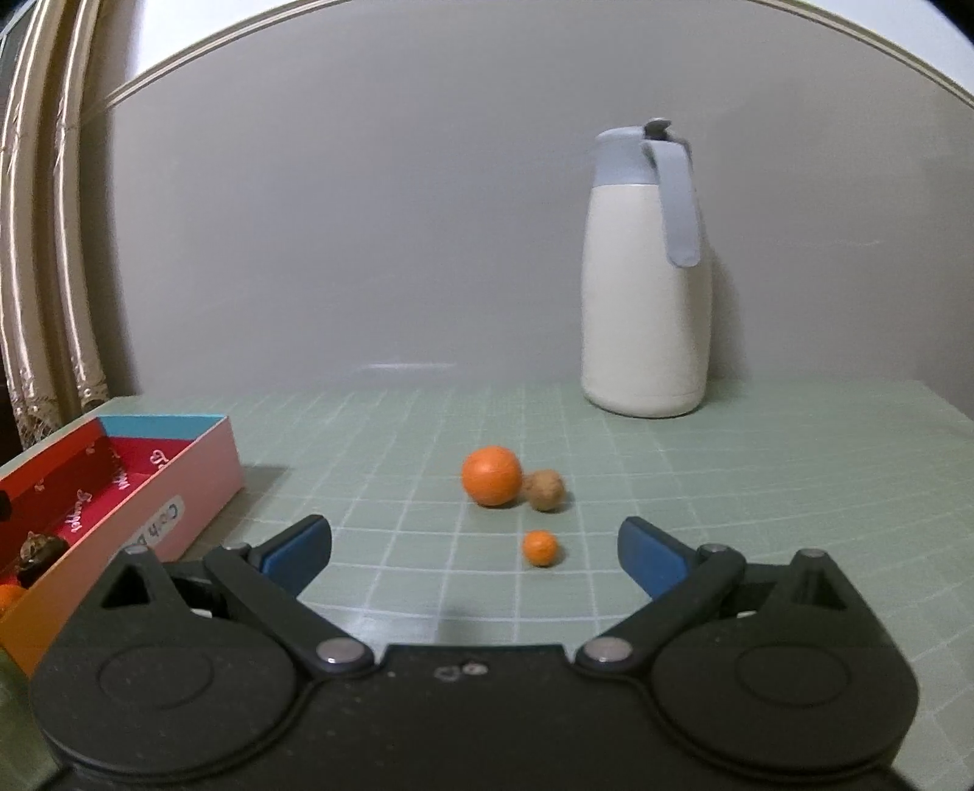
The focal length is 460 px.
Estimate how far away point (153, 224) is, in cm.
53.5
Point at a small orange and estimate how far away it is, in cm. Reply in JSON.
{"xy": [539, 545], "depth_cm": 23.1}
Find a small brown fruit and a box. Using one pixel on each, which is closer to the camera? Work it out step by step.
Small brown fruit: at (542, 487), depth ≈ 27.3 cm
Box: at (120, 482), depth ≈ 31.6 cm
Comparison: 27.3 < 31.6
Closer to the camera: small brown fruit
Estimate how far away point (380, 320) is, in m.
0.547
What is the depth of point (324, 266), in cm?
53.2
